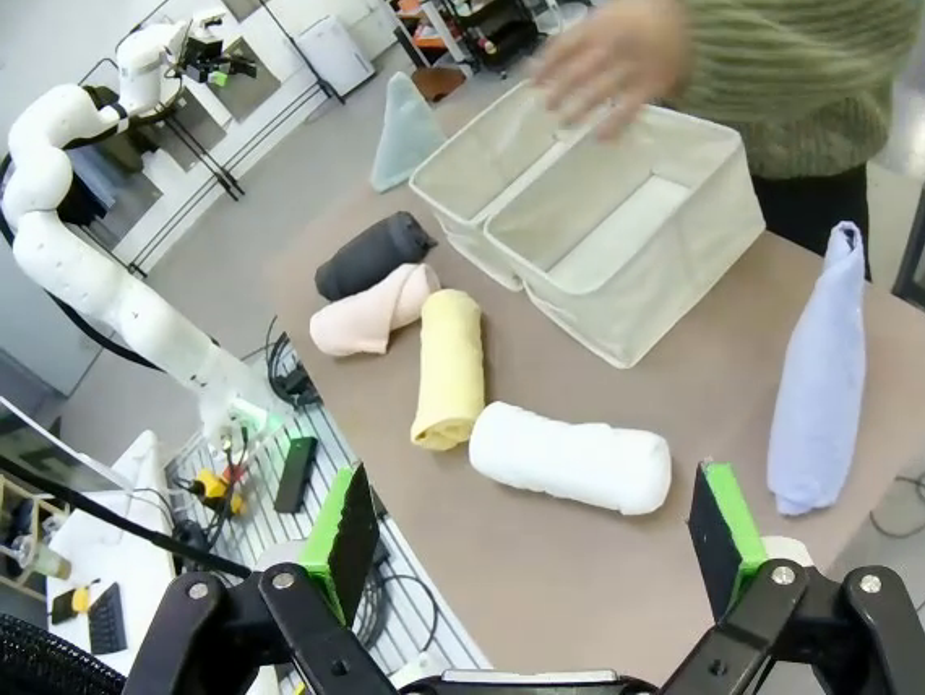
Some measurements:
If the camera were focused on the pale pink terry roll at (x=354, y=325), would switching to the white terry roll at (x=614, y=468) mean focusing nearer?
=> Yes
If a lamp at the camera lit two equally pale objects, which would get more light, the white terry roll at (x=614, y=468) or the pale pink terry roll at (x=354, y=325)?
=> The white terry roll
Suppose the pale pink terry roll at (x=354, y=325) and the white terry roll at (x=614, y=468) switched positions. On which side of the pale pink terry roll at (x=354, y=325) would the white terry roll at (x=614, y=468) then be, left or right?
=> Left
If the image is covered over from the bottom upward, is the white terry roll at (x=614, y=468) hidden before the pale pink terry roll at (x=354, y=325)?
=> Yes
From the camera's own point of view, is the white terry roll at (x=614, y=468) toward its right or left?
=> Right
